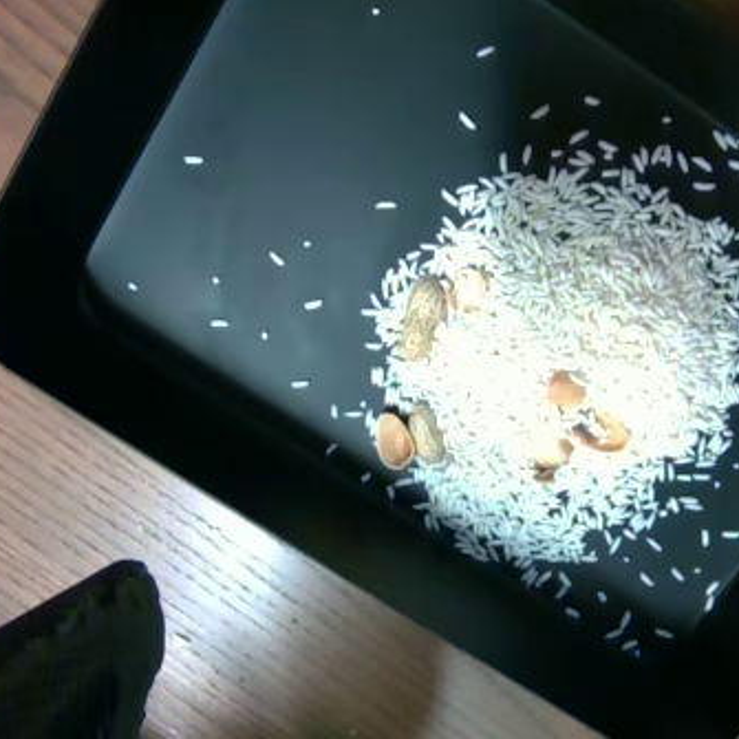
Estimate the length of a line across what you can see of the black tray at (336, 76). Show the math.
Actual span ≈ 18.8 cm
Edge pixels: (336, 568), (683, 12)
Span in the image = sqrt((683 - 336)^2 + (568 - 12)^2) = 655 px
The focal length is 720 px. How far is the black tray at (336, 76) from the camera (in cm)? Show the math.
Depth = focal length * actual span / span in the image = 720 * 18.8 / 655 = 20.7 cm
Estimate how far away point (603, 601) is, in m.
0.257
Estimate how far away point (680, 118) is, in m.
0.224
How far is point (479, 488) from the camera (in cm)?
24.9
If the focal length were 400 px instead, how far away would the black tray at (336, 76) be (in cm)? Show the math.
Depth = focal length * actual span / span in the image = 400 * 18.8 / 655 = 11.5 cm
